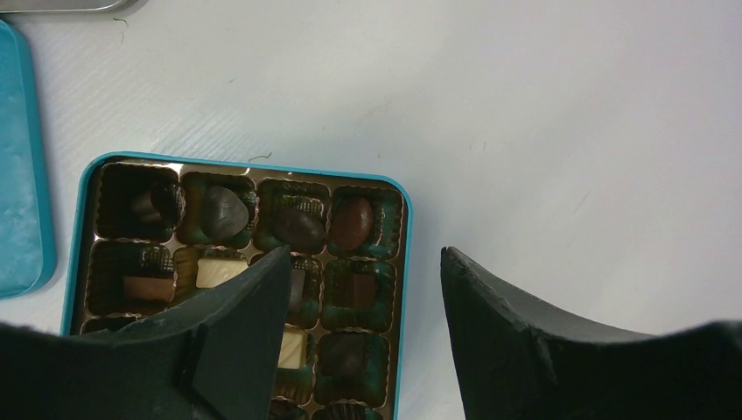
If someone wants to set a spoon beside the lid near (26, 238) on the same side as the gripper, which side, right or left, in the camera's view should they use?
right
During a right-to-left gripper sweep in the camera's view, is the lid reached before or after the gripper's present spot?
after
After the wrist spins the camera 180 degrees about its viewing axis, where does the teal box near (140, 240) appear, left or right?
right
